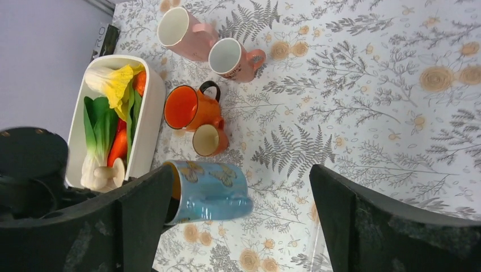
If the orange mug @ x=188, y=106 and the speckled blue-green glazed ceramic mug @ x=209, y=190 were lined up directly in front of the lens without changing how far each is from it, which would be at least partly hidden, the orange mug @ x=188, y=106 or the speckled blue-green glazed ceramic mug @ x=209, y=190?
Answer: the orange mug
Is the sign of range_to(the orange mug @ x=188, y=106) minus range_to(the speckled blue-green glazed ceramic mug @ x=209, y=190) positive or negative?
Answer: positive
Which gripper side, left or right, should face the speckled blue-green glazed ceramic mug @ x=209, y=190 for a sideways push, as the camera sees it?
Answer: left
